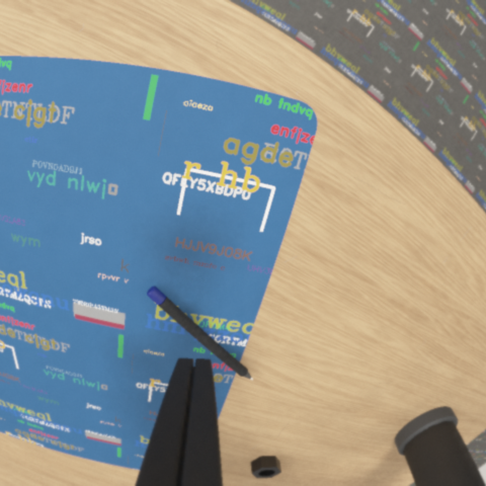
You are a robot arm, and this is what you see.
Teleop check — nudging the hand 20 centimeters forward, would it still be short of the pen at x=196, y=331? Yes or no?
no
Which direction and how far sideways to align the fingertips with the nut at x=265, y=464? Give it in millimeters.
57 millimeters right
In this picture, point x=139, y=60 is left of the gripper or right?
left
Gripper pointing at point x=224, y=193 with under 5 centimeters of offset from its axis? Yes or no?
yes
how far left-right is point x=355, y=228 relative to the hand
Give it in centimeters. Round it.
10 centimeters right
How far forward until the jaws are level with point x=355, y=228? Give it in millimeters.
111 millimeters
